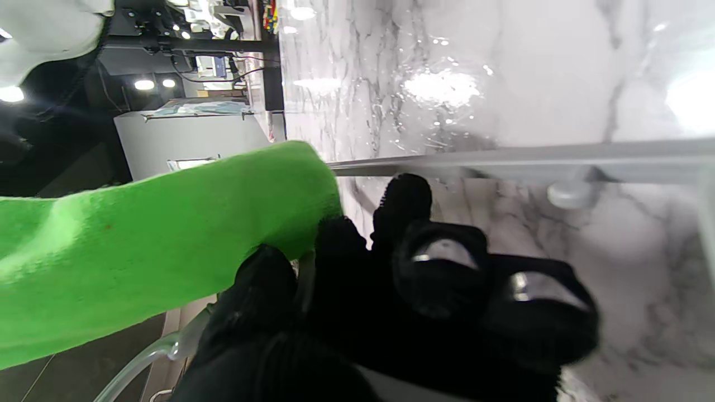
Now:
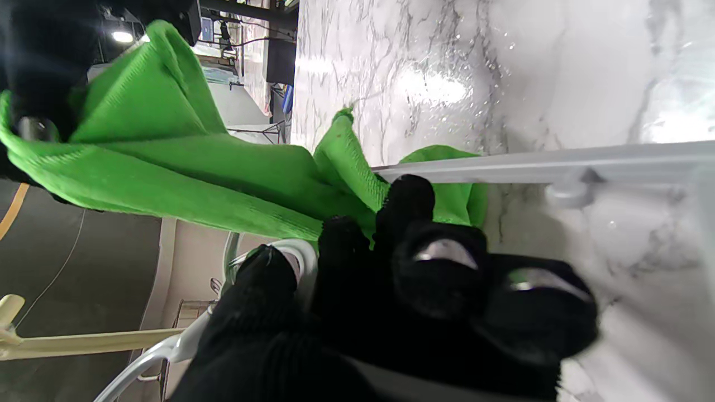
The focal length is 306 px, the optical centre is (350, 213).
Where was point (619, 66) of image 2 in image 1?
[571, 67]
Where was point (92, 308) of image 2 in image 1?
[101, 365]
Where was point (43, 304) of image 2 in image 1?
[55, 365]
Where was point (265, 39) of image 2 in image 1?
[259, 69]
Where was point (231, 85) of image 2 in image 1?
[243, 115]
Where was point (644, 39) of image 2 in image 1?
[598, 26]
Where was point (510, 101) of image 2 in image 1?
[458, 122]
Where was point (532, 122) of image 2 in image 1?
[483, 147]
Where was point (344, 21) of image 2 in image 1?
[310, 44]
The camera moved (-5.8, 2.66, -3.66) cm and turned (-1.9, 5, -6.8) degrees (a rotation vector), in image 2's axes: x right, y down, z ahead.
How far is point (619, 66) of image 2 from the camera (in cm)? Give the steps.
Same point in image 1: (571, 67)
Lens distortion: small
Corrected for the turn = (571, 67) rotated by (1.9, -5, 6.8) degrees = (551, 88)
Shift in x = 551 - 619 = -68 px
Pixels from centre = 551 - 350 = 201 px
Depth = (focal length × move right - pixels from centre × move ahead) / shift = (306 × (-5.8) - 201 × (-3.66)) / (-68) = (-1774.8 - (-735.66)) / (-68) = -1039.14 / (-68) = 15.3 cm
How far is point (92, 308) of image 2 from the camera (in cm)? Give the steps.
Same point in image 1: (101, 365)
Lens distortion: small
Corrected for the turn = (101, 365) rotated by (1.9, -5, 6.8) degrees = (40, 330)
Shift in x = 40 - 92 = -52 px
Pixels from centre = 40 - 350 = -310 px
Depth = (focal length × move right - pixels from centre × move ahead) / shift = (306 × (-5.8) - (-310) × (-3.66)) / (-52) = (-1774.8 - 1134.6) / (-52) = -2909.4 / (-52) = 56.0 cm
